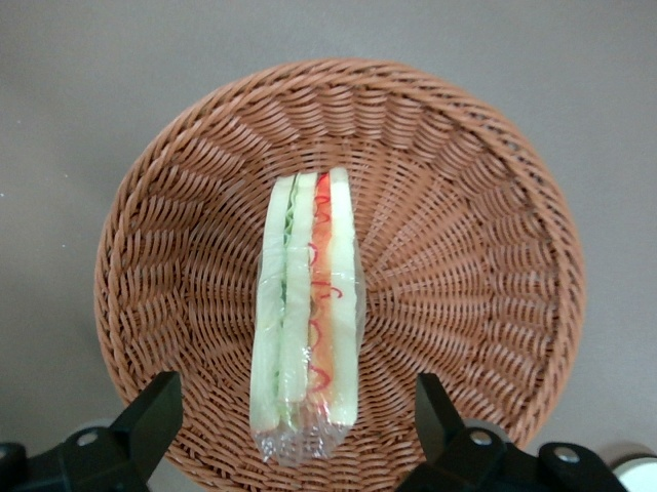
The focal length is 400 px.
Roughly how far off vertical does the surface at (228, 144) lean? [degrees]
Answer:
27 deg.
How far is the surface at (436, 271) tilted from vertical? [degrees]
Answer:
88 deg.
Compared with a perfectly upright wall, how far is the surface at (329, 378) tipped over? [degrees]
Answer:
52 deg.
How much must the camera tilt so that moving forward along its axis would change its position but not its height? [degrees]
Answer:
81 deg.
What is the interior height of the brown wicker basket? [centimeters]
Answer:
4.7 centimeters.
